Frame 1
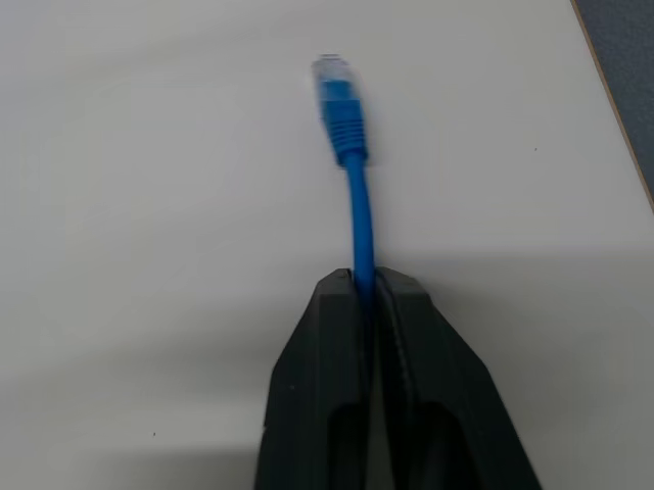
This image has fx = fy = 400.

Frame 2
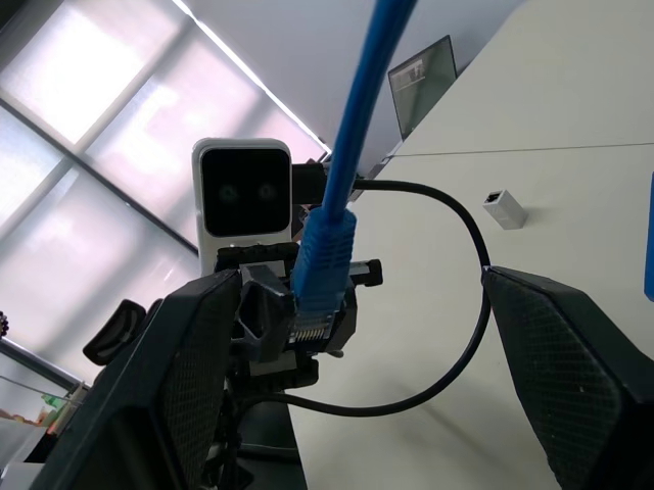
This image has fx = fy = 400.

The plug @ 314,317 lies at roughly 122mm from the camera.
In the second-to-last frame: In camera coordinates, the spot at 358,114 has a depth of 104mm.
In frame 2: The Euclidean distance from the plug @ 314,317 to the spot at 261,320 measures 21mm.
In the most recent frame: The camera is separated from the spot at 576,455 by 67mm.
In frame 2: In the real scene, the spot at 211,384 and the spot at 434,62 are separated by 1182mm, point to point.
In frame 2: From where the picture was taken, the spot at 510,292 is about 90mm away.
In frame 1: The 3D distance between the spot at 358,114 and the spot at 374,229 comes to 30mm.
